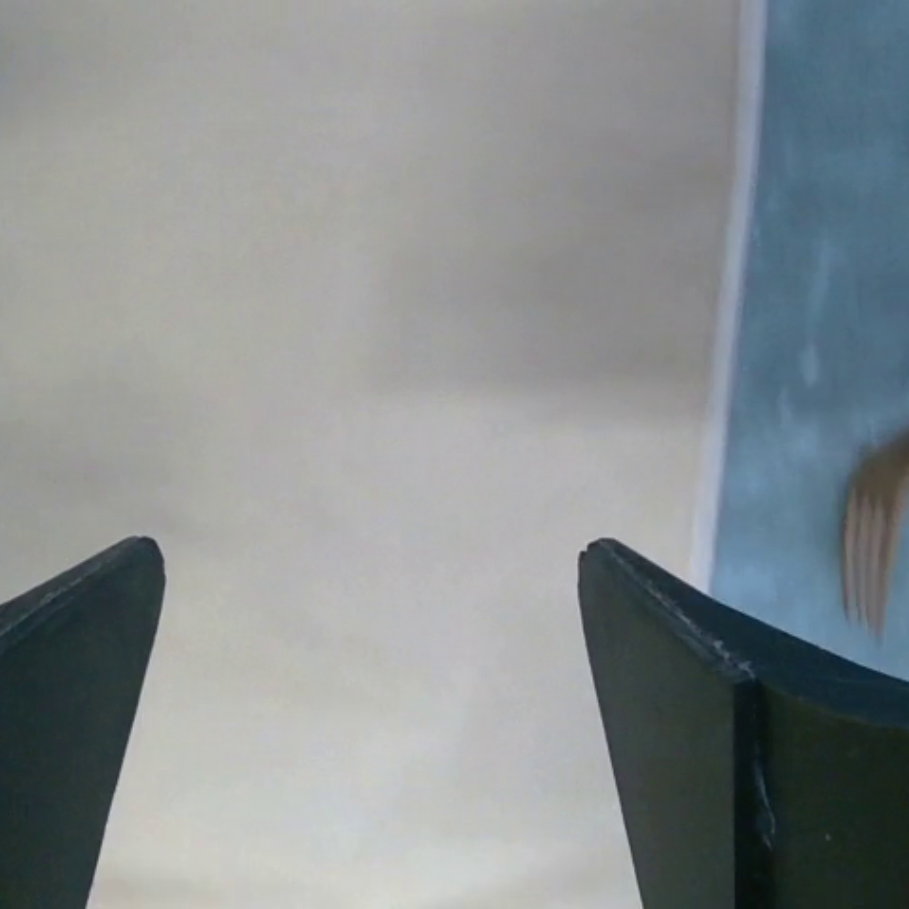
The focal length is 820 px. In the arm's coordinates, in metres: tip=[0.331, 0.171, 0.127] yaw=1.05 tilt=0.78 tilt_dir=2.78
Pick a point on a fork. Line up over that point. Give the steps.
Fork: at (891, 463)
Going straight down, the gripper lands at: (440, 471)
Offset right in the picture ≈ 0.138 m
Offset up in the picture ≈ 0.005 m
Picture right, in the arm's axes = (cos(yaw), sin(yaw)) = (cos(1.05), sin(1.05)) = (0.498, 0.867)
Picture up, in the arm's axes = (-sin(yaw), cos(yaw)) = (-0.867, 0.498)
Move = offset right · picture right + offset up · picture up = 0.138 · (0.498, 0.867) + 0.005 · (-0.867, 0.498) = (0.064, 0.122) m
Target = tip + move = (0.331, 0.171) + (0.064, 0.122) = (0.395, 0.293) m
Length of the move = √(0.064² + 0.122²) = 0.138 m
Lined up before the move (within 0.02 m)? 0.138 ≥ 0.02, so no
